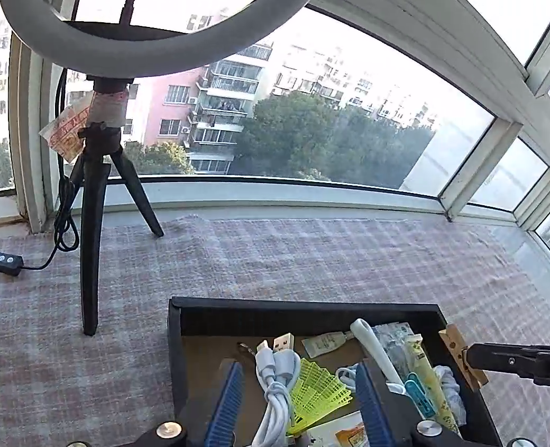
What's the depth of pixel [108, 40] in this frame (cm)? Just the number. -> 18.2
Is the camera closer to pixel [53, 357] than to pixel [148, 265]? Return a boolean. -> true
Is it pixel [224, 109] or pixel [434, 176] that's closer to the camera? -> pixel [224, 109]
What depth does the camera see pixel [137, 142] at (cm)? Just the number. -> 39.8
At what distance from the camera does pixel [287, 132] appear (cm)? Just the number. -> 49.2
Estimate how far pixel [434, 176] lies from pixel [224, 109] in the physical scene. Report lengths in cm. Just the number. -> 54.6
Find the distance between pixel [137, 142] and pixel [53, 357]. Report lengths in cm. Just the number. -> 28.1
